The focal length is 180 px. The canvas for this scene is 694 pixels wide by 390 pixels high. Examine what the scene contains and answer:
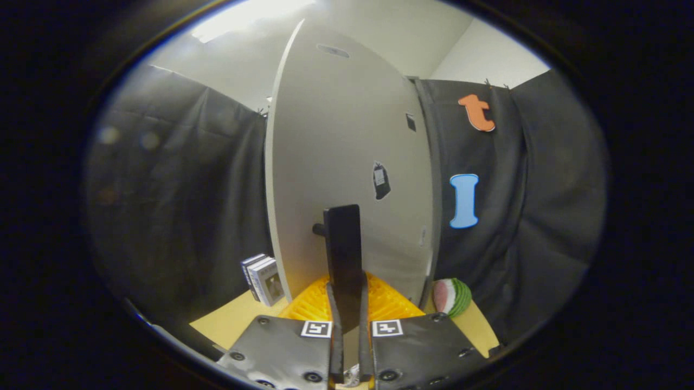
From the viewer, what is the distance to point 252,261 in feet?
2.151

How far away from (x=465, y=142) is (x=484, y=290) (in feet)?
3.516

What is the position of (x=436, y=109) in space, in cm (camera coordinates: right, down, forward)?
(44.0, -55.5, 72.6)

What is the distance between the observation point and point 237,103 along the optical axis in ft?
2.654

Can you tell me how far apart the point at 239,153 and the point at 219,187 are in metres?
0.286

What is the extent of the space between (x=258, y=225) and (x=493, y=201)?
1.371 metres

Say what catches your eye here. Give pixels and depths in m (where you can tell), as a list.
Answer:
- orange ribbed basket [314,305]: 0.089 m
- watermelon-slice toy [453,297]: 0.516 m
- dark bar handle [342,254]
- shoe cabinet door [347,162]

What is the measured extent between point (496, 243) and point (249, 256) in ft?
4.728

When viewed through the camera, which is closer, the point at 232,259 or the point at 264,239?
the point at 232,259

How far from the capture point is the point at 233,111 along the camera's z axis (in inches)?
31.55

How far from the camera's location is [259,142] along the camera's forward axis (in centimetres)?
106.4

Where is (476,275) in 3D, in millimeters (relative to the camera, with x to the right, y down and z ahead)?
(759, 513, 793)

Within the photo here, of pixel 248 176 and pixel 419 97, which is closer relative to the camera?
pixel 419 97

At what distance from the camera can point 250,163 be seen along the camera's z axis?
989 millimetres

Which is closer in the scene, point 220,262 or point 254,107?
point 220,262

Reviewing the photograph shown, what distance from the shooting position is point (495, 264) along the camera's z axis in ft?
2.418

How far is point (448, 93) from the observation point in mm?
675

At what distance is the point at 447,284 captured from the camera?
62.0cm
